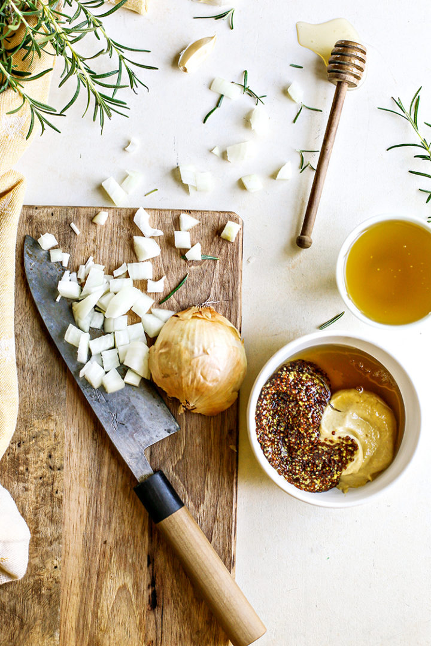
depth reading for the rosemary sprig at (220, 17) (cm): 61.9
the surface at (48, 525) camera depth (cm): 61.2
lens-to-white bowl at (407, 432) distance (cm): 58.2
the honey dipper camera depth (cm): 60.4
the whole peeled onion at (199, 360) range from camera (cm): 57.7
